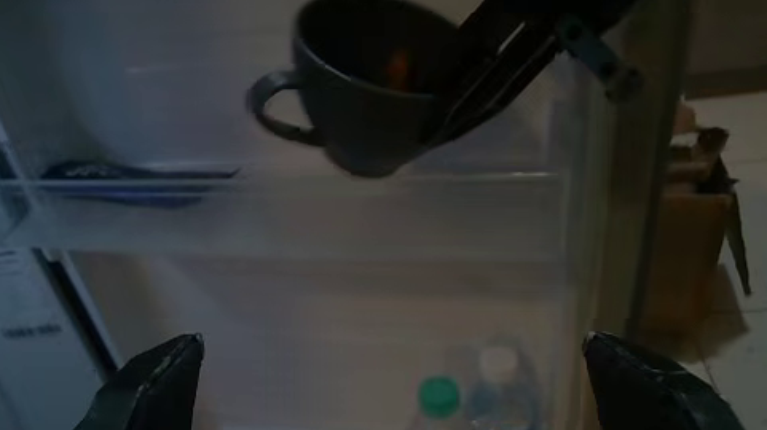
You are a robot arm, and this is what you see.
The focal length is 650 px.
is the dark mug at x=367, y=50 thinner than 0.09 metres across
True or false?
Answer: True.
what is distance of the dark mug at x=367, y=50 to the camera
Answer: 0.305 metres.
